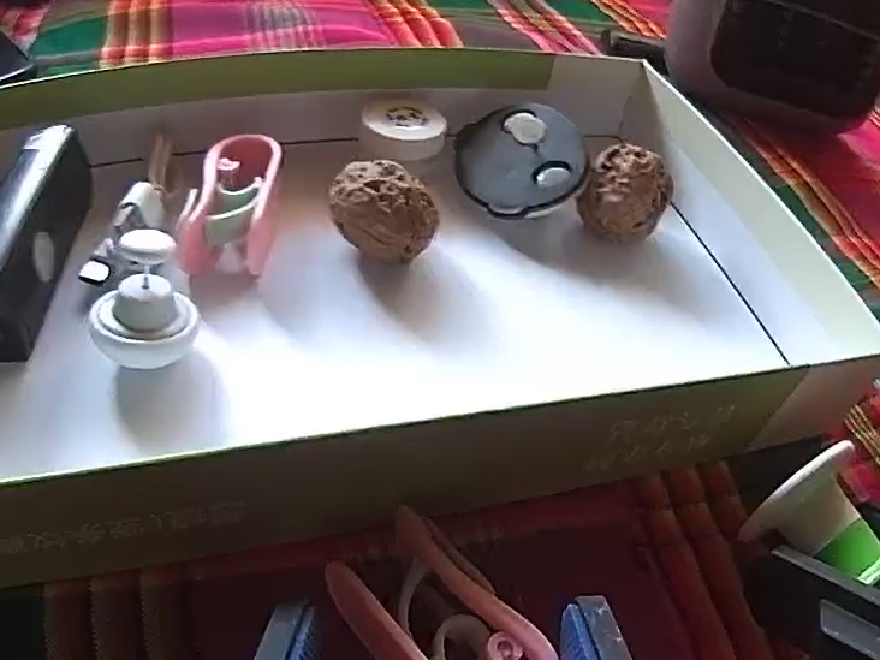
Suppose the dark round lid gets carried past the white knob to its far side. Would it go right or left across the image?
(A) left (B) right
A
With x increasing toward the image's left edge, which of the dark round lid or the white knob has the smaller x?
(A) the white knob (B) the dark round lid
B
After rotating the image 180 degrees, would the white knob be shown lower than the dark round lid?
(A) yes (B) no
B
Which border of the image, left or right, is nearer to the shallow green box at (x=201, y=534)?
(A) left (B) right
A
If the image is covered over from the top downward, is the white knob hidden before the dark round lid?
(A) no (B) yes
A
